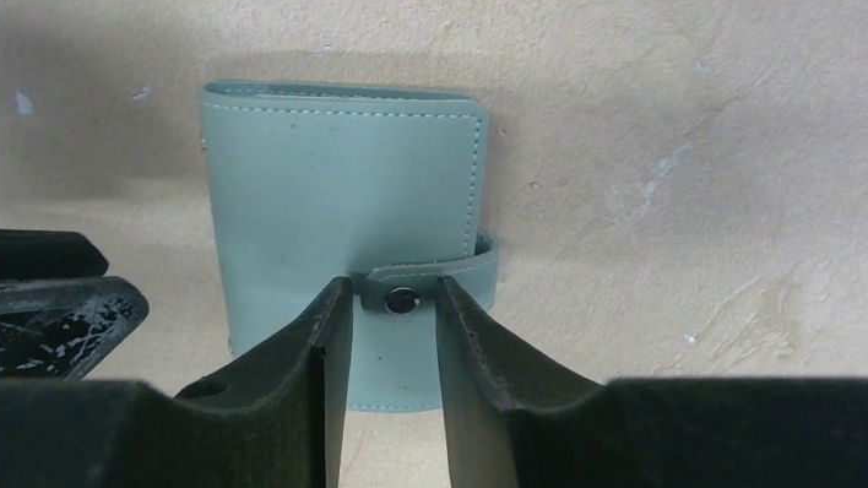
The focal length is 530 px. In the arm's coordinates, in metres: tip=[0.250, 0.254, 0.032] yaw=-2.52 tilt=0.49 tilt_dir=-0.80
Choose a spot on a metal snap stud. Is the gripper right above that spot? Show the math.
Metal snap stud: pixel (401, 301)
Going straight down, the gripper lands at: (393, 284)
Offset right in the image: about 0.003 m
Offset up in the image: about -0.006 m
Image right, in the arm's axes = (cos(yaw), sin(yaw)) = (cos(-2.52), sin(-2.52)) = (-0.813, -0.582)
Image up, in the arm's axes = (-sin(yaw), cos(yaw)) = (0.582, -0.813)
Move = offset right * image right + offset up * image up = 0.003 * (-0.813, -0.582) + (-0.006) * (0.582, -0.813) = (-0.006, 0.003) m
Goal = tip + move = (0.250, 0.254) + (-0.006, 0.003) = (0.244, 0.257) m
Distance to move = sqrt((-0.006)^2 + 0.003^2) = 0.007 m
Lined up (within 0.02 m)? 0.007 < 0.02, so yes
